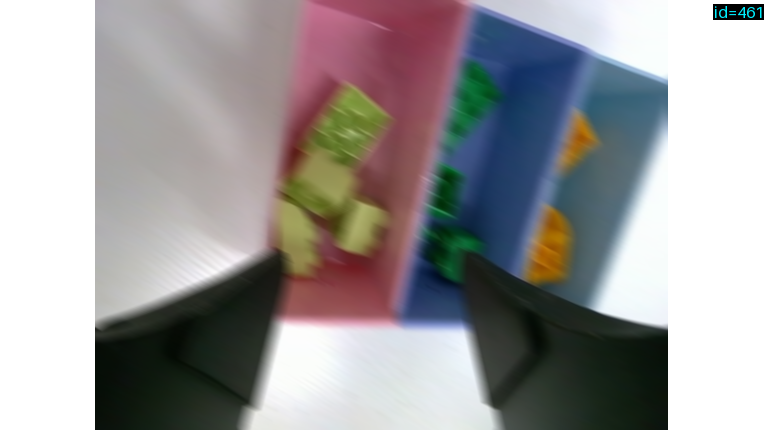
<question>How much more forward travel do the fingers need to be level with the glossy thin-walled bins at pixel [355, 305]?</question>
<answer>0.6 cm</answer>
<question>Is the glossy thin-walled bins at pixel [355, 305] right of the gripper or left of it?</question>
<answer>left</answer>
